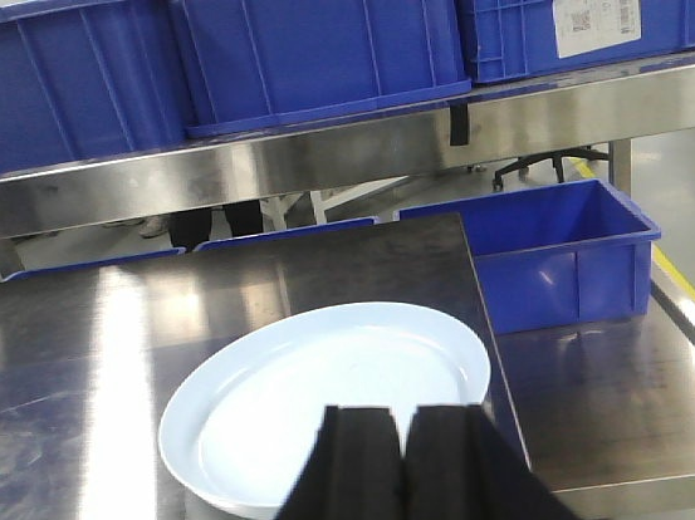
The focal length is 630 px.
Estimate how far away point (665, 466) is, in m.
0.82
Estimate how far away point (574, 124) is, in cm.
58.9
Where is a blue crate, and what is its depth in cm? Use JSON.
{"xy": [507, 34], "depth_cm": 73.8}
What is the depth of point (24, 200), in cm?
62.9
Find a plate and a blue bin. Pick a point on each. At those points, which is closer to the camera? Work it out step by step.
Plate: pixel (241, 421), depth ≈ 36.8 cm
Blue bin: pixel (563, 250), depth ≈ 110.1 cm
Compare the depths: 36.8 < 110.1
Closer to the camera: plate
